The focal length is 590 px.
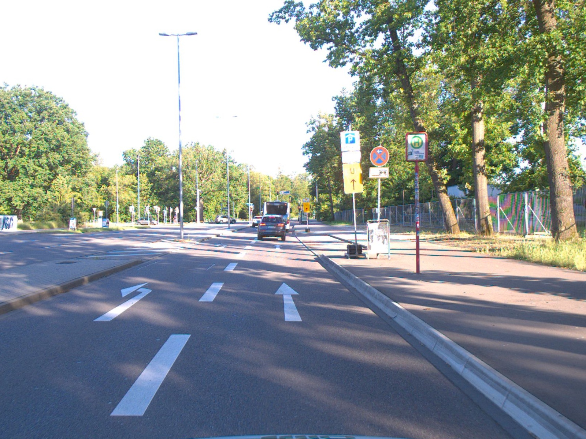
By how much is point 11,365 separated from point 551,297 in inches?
300

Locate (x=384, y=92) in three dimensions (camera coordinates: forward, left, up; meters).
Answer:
(31.22, -4.79, 6.37)

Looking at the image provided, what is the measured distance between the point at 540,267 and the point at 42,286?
10.7 m

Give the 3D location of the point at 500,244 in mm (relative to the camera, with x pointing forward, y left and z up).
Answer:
(20668, -7182, -828)

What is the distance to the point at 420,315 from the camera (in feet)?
26.1

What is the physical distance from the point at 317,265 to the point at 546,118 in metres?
8.05

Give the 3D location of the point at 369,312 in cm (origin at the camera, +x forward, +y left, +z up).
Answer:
(920, -118, -138)

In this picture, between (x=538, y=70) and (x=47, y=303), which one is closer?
(x=47, y=303)

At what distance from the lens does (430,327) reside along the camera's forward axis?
24.2ft

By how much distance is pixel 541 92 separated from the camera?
18.1 m

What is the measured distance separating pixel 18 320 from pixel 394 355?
516 centimetres

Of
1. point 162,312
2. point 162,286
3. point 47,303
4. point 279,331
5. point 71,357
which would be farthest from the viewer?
point 162,286

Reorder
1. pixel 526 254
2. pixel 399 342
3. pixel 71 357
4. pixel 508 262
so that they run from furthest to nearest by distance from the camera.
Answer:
pixel 526 254
pixel 508 262
pixel 399 342
pixel 71 357

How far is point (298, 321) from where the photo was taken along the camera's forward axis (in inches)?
328

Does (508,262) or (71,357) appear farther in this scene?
(508,262)

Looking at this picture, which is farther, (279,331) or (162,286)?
(162,286)

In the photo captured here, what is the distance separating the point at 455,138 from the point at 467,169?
1.43 metres

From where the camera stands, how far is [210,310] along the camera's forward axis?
30.2 feet

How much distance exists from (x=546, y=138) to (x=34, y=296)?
14843 millimetres

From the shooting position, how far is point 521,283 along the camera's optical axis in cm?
1095

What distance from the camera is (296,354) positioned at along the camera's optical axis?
6.46 metres

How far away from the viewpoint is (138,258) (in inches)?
791

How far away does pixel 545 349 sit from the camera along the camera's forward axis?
590cm
